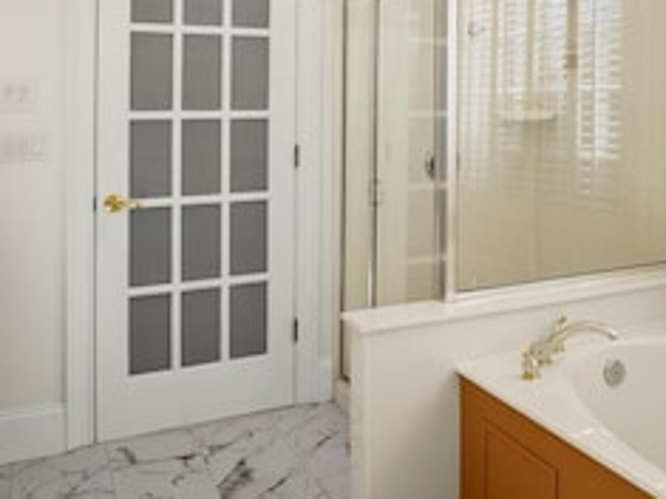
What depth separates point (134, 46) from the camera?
314 centimetres

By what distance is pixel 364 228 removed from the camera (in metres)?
3.30

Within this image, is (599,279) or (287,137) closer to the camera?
(599,279)

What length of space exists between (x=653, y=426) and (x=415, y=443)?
746mm

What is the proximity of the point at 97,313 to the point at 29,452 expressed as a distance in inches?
20.4

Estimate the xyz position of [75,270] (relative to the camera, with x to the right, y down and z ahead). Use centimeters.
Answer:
(-91, 5, 320)

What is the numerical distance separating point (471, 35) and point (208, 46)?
119 cm

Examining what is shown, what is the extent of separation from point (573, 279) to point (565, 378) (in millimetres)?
551

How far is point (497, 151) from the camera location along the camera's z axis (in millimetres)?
2638

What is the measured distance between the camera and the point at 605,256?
2.74 meters

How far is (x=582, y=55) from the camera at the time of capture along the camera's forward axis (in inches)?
105

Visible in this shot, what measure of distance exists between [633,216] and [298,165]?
142 centimetres

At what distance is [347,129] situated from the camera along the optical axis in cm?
339

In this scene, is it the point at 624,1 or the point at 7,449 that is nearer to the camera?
the point at 624,1

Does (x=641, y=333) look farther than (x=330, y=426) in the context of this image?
No

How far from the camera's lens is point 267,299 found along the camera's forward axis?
3.46 metres

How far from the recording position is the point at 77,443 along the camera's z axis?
130 inches

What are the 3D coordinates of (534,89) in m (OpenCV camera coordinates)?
(0.73, -0.58, 2.66)

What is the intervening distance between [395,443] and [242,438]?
102cm

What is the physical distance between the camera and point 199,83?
10.6 feet

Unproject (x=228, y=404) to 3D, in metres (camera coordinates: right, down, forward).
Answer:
(-0.38, 0.60, 3.47)
